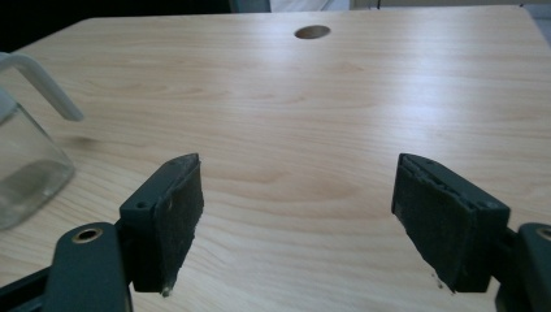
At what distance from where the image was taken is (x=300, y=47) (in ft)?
1.16

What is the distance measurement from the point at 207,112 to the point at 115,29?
0.40 metres

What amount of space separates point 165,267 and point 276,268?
0.10m

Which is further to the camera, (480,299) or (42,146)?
(42,146)

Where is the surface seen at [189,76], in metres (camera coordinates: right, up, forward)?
(-0.104, 0.096, 0.341)

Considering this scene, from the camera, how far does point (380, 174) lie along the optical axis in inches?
7.55

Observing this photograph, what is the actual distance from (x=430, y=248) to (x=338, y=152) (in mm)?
135

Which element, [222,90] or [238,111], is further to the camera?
[222,90]

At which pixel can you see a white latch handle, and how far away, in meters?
[44, 81], 0.236 meters

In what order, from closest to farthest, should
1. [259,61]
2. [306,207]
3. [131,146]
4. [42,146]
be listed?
1. [306,207]
2. [42,146]
3. [131,146]
4. [259,61]

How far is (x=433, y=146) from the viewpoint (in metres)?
0.20

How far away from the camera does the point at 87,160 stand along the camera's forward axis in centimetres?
24.9

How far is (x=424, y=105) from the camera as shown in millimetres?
237

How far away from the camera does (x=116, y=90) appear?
13.49 inches

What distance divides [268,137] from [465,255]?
0.18 metres

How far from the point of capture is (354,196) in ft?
0.60

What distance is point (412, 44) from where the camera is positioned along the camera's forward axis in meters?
0.32

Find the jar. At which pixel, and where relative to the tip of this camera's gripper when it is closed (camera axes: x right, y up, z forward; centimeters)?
[25, 156], offset (-18.2, 0.6, 8.3)

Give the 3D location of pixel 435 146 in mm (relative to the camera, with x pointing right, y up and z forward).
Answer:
(116, 7, 203)
